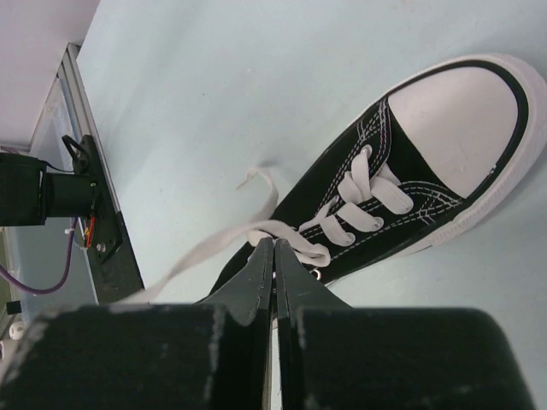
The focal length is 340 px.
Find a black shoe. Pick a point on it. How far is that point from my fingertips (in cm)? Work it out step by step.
Where the fingertips would meet: at (274, 244), depth ≈ 14.9 cm
Black shoe: at (410, 171), depth ≈ 16.4 cm
Forward = object depth - fingertip depth = 16.4 - 14.9 = 1.5 cm
Right of the fingertips ≈ 6.7 cm
Down from the fingertips ≈ -3.5 cm
Straight-line distance = √(forward² + right² + down²) = √(1.5² + 6.7² + (-3.5)²) = 7.7 cm
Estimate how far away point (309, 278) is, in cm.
9.8
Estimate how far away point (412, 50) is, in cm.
21.1
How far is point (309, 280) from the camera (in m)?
0.10
